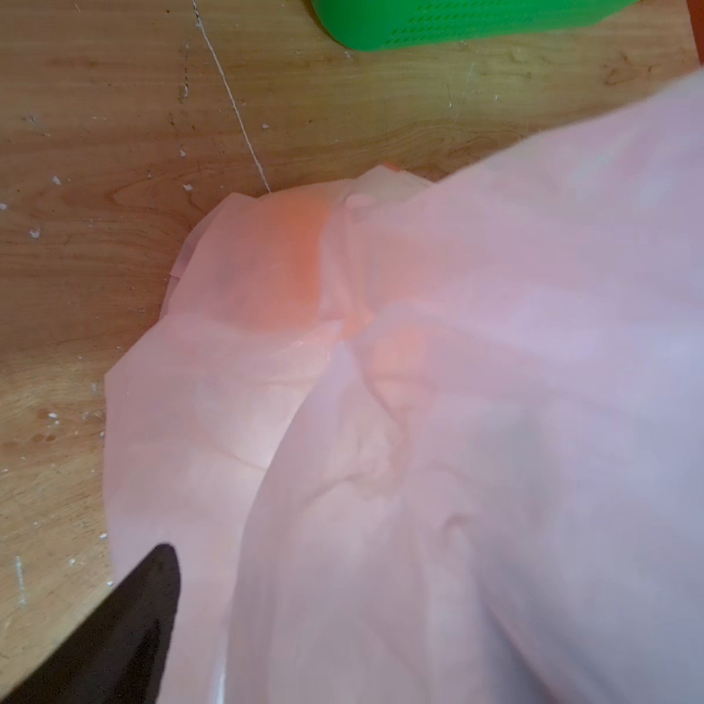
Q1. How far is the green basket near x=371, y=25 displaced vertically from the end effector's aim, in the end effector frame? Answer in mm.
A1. 141 mm up.

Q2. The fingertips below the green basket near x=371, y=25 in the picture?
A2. Yes.

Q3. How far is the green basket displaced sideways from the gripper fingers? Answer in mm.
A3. 32 mm to the right.

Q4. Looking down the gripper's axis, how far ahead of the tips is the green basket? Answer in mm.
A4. 237 mm.

